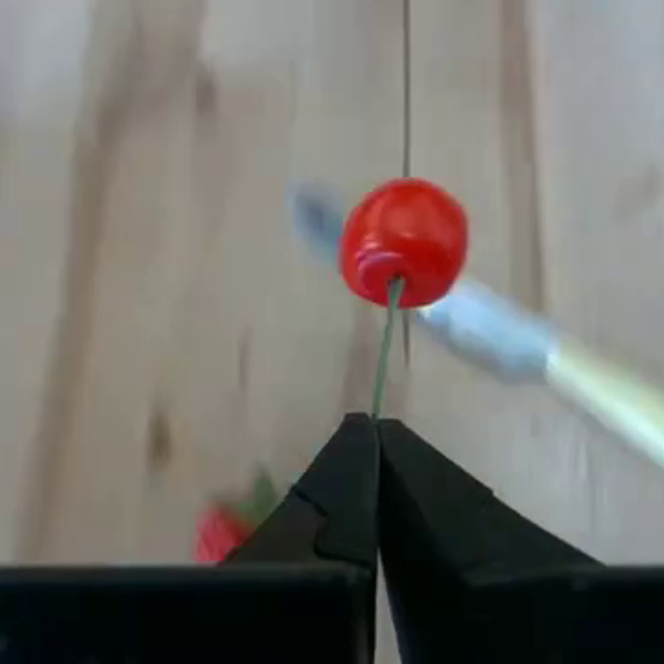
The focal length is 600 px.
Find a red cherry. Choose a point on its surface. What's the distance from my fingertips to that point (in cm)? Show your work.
Where the fingertips would meet: at (374, 442), depth: about 11.0 cm
Red cherry: at (406, 233), depth: about 10.8 cm
Forward = object depth - fingertip depth = 10.8 - 11.0 = -0.2 cm
Right of the fingertips: about 0.6 cm
Down from the fingertips: about -3.8 cm
Straight-line distance = sqrt(forward^2 + right^2 + down^2) = sqrt((-0.2)^2 + 0.6^2 + (-3.8)^2) = 3.9 cm
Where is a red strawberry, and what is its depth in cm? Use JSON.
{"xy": [225, 533], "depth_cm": 17.0}
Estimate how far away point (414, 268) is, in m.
0.11
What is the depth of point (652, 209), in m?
0.19
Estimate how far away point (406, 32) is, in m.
0.23
